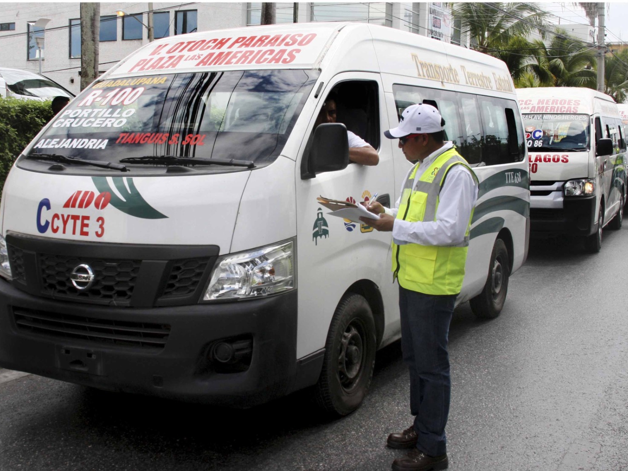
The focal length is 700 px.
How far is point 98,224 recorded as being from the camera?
353cm

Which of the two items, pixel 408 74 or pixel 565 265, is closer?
pixel 408 74

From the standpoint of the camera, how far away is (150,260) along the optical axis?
3.40 metres

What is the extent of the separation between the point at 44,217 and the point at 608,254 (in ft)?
30.2

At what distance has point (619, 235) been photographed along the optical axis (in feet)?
41.9

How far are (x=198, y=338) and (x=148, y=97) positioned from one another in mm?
1733

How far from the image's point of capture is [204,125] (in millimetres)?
4073

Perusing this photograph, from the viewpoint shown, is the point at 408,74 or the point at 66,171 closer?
the point at 66,171

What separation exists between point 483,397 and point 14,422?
3005 mm

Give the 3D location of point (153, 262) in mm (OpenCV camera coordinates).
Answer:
(-776, 129, 3391)

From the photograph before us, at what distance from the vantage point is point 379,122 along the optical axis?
4642mm

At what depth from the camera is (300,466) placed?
12.2 ft

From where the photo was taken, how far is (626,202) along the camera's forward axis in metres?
16.5

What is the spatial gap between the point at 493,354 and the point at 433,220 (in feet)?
8.38

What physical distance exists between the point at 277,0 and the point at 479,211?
28.9 meters

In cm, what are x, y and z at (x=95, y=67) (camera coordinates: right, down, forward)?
(-327, -252, 1054)

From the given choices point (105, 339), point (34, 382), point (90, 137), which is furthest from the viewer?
point (34, 382)

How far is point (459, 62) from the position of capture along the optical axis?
6168 millimetres

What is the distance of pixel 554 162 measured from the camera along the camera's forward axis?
10.1 m

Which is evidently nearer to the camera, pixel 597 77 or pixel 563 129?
pixel 563 129

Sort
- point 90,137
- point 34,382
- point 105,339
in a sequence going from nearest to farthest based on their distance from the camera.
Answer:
point 105,339, point 90,137, point 34,382

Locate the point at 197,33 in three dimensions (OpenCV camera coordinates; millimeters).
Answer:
(-818, -1414, 4919)

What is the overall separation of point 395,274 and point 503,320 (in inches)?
137
